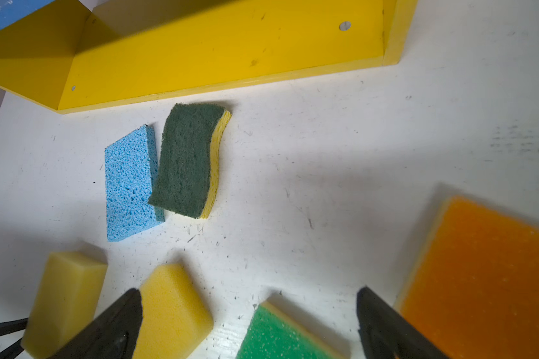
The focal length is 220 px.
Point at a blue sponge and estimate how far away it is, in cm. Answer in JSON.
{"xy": [131, 161], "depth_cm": 26.9}
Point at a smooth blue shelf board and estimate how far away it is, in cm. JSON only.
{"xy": [0, 8], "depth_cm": 17.8}
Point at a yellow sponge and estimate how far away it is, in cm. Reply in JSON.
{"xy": [178, 323], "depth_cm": 18.1}
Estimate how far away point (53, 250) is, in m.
0.314
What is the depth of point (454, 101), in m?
0.162
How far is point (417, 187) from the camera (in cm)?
15.9
